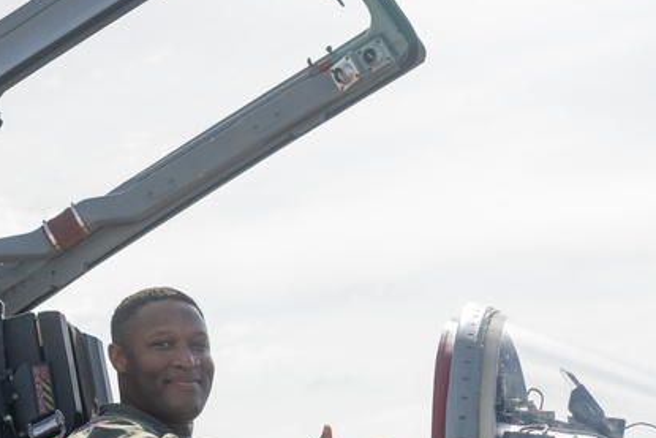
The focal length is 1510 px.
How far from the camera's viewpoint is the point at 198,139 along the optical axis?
19.4ft

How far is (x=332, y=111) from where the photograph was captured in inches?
235

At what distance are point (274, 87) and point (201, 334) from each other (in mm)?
1326

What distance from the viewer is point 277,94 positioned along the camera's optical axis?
231 inches

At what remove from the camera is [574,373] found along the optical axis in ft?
14.2

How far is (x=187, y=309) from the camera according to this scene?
16.3 feet

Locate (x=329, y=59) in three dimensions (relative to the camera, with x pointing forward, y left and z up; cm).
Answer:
(589, -1, 62)

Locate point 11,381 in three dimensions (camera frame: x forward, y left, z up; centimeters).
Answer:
(511, 108, -55)

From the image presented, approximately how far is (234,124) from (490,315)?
5.90 ft

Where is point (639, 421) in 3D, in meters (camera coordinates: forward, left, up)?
(4.24, -0.87, -0.57)

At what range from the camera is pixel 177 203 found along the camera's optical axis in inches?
235

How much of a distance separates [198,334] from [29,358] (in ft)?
2.19

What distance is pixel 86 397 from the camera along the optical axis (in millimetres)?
5409

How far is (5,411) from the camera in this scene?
5.02 m

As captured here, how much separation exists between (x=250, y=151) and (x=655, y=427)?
225 centimetres

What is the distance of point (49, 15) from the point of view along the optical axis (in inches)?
201
